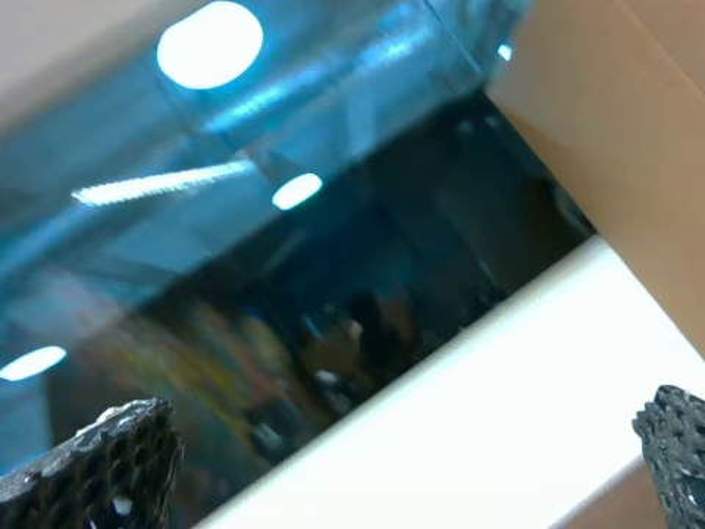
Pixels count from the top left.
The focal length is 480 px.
### Range to the point at 414,379? (in m) Format: JSON
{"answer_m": 0.92}

### What is the depth value of the point at 276,507? (in m) Format: JSON
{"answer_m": 0.90}

### Say the depth of the point at 309,325. (in m) Format: JSON
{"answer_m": 2.97}

### Compare the depth of the point at 248,403 and the point at 113,443; which is closer to the camera? Format: JSON
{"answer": "point at 113,443"}

### Looking at this photo, what's the depth of the point at 240,388? (in m) Format: JSON
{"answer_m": 2.91}

